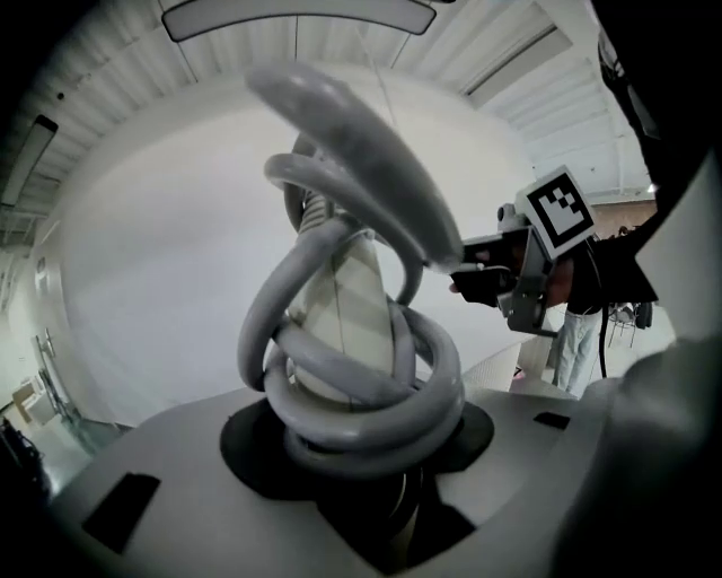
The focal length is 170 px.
Depth to the spot at [368, 395], please. I need it in cm.

It's roughly 6.6 cm from the lens.

